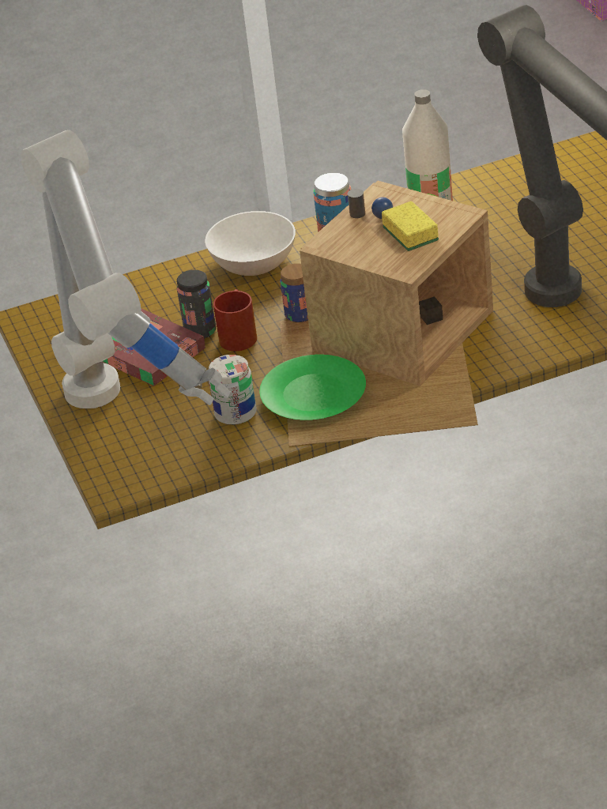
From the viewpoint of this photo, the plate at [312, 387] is 3.79 meters away.
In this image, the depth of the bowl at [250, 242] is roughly 4.18 meters.
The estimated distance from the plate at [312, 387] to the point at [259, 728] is 0.73 meters.
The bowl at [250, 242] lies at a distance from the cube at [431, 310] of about 0.48 meters.
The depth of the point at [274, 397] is 3.77 meters.
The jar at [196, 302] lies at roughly 3.90 meters from the camera.
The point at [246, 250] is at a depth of 4.17 meters.
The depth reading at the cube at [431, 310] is 3.87 meters.
